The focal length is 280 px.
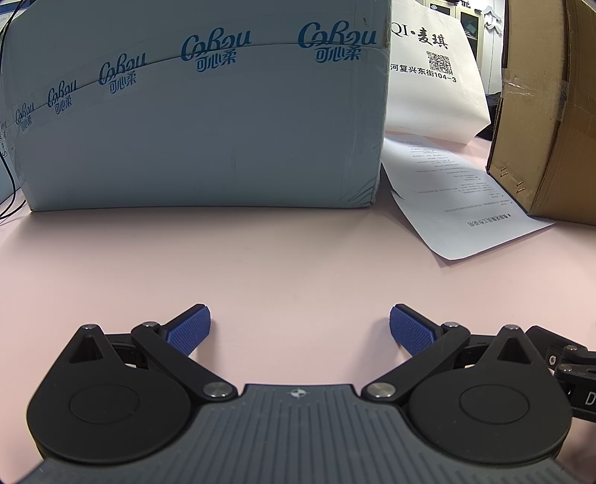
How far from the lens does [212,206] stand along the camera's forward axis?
0.824 ft

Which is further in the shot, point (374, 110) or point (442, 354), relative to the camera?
point (374, 110)

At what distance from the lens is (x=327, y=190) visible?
23.4 centimetres

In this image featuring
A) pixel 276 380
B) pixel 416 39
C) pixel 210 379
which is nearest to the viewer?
pixel 210 379

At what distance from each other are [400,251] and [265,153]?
0.428ft

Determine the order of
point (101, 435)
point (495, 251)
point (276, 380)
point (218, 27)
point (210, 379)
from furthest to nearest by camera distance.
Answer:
point (495, 251) → point (218, 27) → point (276, 380) → point (210, 379) → point (101, 435)

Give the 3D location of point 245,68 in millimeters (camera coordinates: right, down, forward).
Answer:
(-40, -126, 172)

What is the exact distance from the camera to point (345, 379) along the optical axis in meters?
0.124

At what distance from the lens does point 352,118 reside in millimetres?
194

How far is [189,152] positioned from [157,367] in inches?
7.56

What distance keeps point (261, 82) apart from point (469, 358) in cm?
20.7

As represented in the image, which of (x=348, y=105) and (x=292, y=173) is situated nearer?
(x=348, y=105)

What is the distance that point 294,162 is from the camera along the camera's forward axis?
0.219 meters

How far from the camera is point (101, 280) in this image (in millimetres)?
173

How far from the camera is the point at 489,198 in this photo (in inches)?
10.55

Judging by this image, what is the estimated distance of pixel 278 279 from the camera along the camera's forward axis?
0.179m

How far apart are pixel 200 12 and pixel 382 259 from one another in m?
0.229

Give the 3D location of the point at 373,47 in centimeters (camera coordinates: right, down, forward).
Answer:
(5.2, -13.8, 15.7)

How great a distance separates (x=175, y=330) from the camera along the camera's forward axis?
3.81 inches

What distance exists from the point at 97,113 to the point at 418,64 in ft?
1.469

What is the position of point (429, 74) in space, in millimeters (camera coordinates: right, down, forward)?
(207, -269, 352)

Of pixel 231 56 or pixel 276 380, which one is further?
pixel 231 56

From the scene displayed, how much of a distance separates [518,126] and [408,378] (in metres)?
0.347
